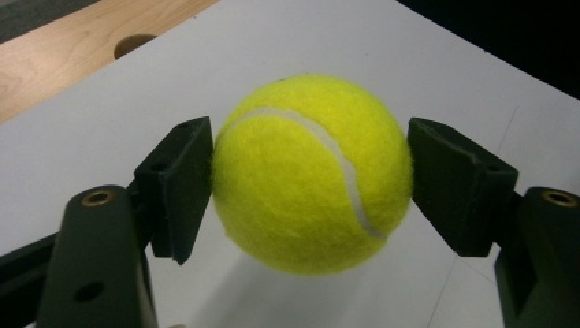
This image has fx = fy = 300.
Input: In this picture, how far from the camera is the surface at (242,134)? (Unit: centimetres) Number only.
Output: 8.2
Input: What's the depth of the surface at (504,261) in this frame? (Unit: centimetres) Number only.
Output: 7.2
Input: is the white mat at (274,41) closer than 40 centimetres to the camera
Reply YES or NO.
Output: YES
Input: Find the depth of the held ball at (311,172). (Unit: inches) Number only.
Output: 2.8
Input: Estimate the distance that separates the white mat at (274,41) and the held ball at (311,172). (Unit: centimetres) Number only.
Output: 24.7
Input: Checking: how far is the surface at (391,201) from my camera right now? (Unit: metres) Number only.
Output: 0.082
